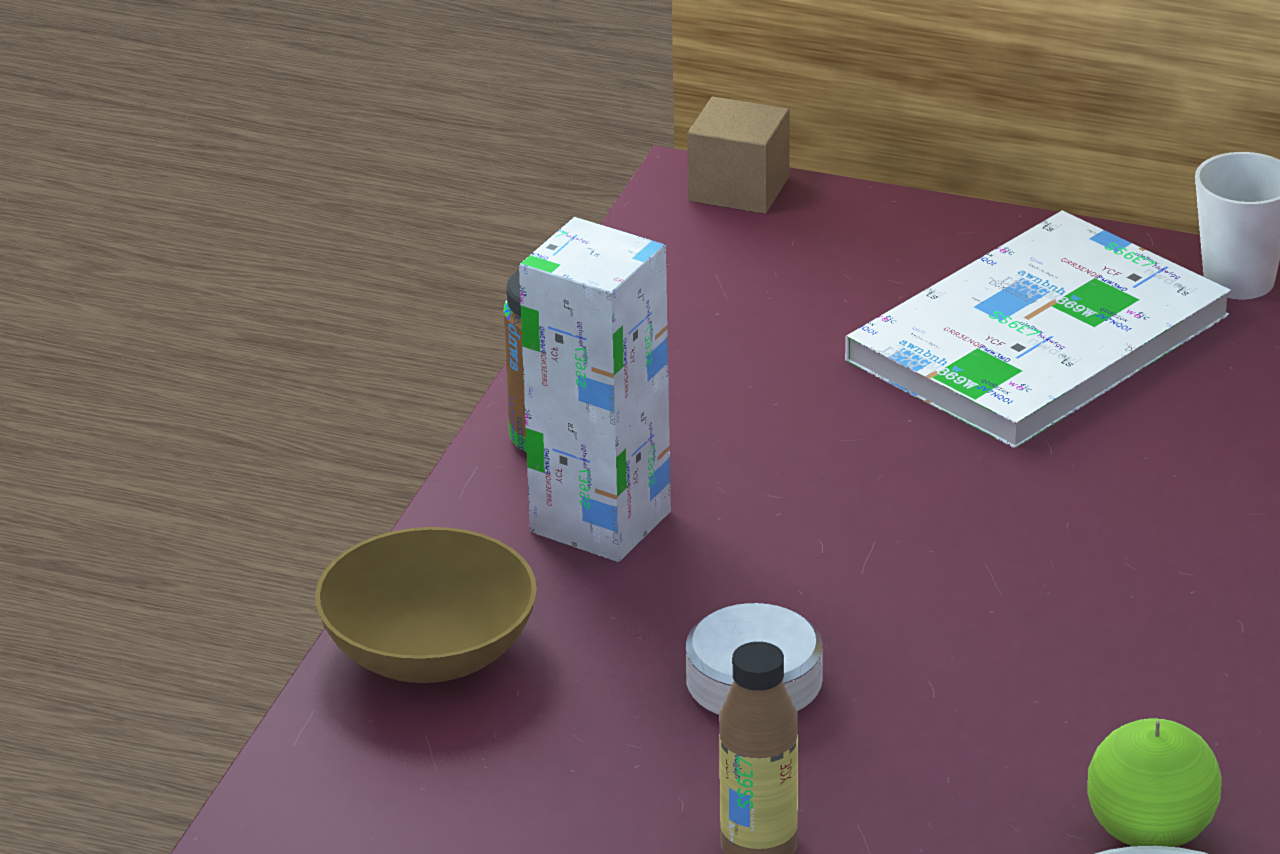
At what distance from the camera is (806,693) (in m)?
2.711

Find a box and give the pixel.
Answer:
[596, 387]

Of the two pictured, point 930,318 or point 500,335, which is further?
point 500,335

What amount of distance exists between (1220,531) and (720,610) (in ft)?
1.160

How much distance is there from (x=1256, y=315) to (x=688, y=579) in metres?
0.504

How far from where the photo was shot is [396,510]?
4.115m

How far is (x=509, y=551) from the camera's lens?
9.148 feet

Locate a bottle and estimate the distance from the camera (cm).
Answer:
(758, 756), 254.8 cm

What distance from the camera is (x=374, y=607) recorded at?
279.9 centimetres

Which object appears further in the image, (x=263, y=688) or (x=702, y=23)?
(x=263, y=688)

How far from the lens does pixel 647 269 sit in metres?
2.769

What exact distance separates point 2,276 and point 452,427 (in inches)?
21.65

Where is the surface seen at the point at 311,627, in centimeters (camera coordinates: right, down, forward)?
(-29.7, 18.1, 396.6)

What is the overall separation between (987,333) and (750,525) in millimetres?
258

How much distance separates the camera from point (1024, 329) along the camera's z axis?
3.035 meters

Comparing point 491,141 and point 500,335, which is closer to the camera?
point 500,335

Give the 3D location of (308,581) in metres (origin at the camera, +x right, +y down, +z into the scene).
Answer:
(-0.304, 0.142, 4.025)

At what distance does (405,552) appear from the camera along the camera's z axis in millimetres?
2812

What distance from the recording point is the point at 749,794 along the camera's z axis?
2565mm
